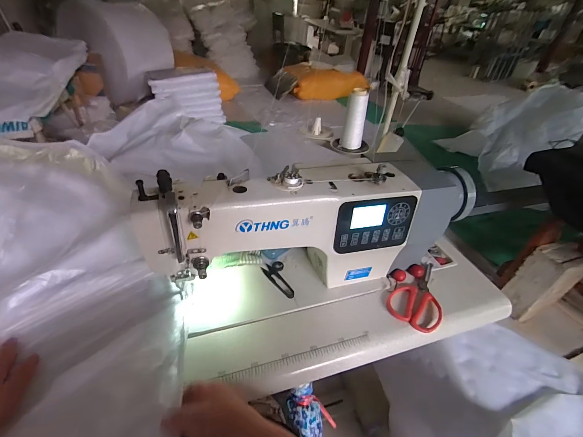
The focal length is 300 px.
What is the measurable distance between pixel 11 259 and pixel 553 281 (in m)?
1.880

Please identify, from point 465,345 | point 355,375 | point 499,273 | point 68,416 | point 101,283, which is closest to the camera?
point 68,416

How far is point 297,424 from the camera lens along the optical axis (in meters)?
0.622

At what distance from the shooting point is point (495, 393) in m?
0.686

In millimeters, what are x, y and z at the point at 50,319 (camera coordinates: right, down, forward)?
(-410, 173, 503)

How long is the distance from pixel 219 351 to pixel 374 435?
0.862 metres

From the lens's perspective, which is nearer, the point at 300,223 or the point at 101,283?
the point at 300,223

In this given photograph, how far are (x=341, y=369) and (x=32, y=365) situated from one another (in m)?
0.477

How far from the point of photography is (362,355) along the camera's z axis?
52.0cm

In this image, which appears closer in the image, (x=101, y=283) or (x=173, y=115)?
(x=101, y=283)

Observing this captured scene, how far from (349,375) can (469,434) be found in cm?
55.3

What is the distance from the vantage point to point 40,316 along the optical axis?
19.41 inches

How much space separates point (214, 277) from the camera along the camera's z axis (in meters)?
0.600

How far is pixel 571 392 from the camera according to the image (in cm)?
72.3

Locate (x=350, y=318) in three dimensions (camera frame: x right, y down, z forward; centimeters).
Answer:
(11.0, 18.5, 54.9)

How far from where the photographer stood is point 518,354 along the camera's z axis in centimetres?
77.3

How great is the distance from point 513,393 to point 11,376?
96.6 cm

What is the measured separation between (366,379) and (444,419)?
422 mm

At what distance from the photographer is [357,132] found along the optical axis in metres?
0.896

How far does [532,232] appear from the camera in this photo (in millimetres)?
1411

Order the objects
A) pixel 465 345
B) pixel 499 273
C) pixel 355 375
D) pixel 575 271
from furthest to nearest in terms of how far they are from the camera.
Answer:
1. pixel 499 273
2. pixel 575 271
3. pixel 355 375
4. pixel 465 345

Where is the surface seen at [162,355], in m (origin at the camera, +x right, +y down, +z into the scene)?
(-0.193, 0.204, 0.441)
